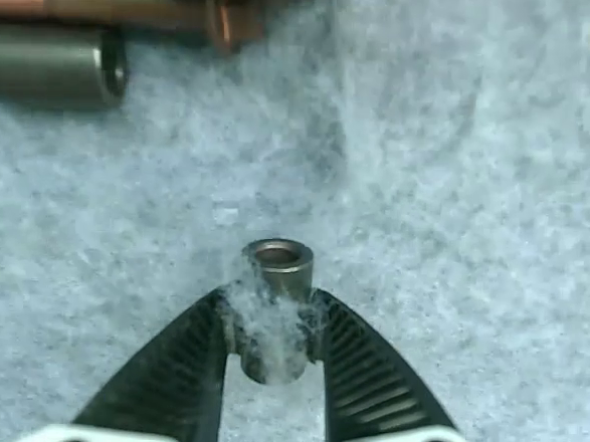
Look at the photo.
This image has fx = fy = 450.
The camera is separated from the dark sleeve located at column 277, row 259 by 0.107 m.
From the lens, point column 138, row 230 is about 0.128 m away.
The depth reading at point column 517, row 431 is 0.154 m.
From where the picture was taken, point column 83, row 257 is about 0.133 m away.
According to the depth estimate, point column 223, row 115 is 0.114 m from the camera.
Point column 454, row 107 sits 0.111 m from the camera.
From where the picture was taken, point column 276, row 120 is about 0.114 m away.
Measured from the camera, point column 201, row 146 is 0.118 m away.
